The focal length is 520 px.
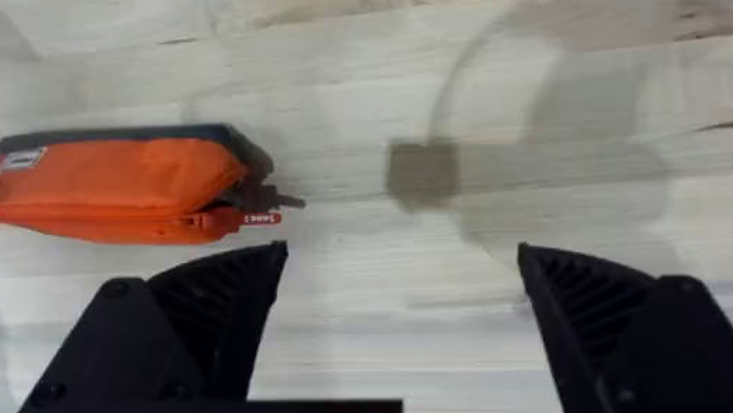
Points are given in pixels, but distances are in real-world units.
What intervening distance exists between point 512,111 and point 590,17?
7.8 cm

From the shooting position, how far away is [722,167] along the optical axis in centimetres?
33.9

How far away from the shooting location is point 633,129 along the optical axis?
0.35 m

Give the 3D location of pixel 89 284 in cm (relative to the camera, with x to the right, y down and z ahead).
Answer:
(-24.7, 7.1, 47.9)

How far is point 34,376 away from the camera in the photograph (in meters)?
0.52

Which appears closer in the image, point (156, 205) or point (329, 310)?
point (156, 205)

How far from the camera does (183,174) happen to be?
363 millimetres

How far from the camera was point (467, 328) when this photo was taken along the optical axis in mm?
406

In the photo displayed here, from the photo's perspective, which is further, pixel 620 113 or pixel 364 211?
pixel 364 211

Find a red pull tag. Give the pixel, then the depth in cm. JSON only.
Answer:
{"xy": [256, 218], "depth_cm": 42.5}

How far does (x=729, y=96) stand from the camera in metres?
0.33

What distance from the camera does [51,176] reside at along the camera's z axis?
1.248ft

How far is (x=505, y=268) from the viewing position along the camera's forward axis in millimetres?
389

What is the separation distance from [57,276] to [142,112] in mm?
179

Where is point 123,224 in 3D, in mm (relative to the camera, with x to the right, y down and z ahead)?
(-162, 12, 357)

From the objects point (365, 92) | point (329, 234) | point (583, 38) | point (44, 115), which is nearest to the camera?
point (583, 38)

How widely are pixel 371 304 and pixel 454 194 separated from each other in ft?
0.38

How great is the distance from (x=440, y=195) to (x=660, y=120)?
0.16 metres
